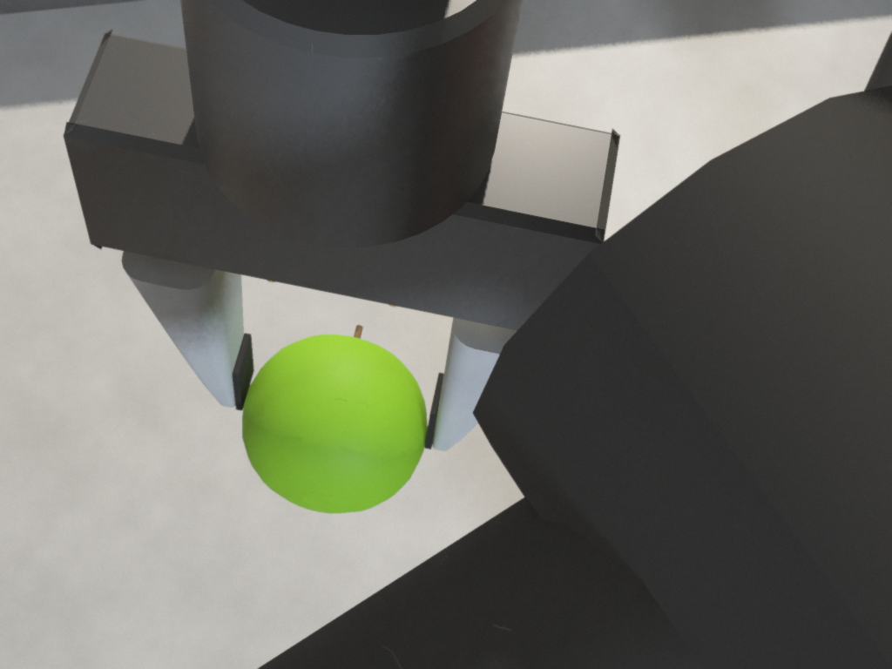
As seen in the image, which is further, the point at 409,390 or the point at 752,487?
the point at 409,390

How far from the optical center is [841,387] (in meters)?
0.203

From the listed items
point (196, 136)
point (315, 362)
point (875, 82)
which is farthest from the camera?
point (875, 82)

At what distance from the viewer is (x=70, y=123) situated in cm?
33.9

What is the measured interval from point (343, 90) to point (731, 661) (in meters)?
0.132

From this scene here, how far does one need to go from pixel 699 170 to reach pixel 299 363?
25.7 centimetres

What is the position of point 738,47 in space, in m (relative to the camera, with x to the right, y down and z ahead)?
(0.203, -0.200, 0.978)

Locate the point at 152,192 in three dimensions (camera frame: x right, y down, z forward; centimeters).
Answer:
(-7.4, -3.6, 35.4)

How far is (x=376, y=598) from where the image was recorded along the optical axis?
26.4cm

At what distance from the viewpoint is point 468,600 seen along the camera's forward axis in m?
0.242

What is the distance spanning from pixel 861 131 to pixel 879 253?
0.022 m

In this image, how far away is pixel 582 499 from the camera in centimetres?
23.0

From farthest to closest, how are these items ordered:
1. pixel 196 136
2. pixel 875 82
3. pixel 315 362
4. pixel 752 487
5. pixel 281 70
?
pixel 875 82, pixel 315 362, pixel 196 136, pixel 281 70, pixel 752 487

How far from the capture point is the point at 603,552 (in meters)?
0.230

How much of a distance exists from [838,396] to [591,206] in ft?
0.470

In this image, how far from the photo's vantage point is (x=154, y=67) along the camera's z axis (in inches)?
13.75

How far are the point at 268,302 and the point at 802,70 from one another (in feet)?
1.318

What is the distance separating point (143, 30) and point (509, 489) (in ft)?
1.371

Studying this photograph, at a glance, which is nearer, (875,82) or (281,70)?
(281,70)

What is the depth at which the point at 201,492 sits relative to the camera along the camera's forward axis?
2.729ft

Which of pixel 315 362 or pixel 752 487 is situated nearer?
pixel 752 487

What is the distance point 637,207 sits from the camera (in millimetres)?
920

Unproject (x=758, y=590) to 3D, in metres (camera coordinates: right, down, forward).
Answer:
(0.046, 0.038, 0.206)
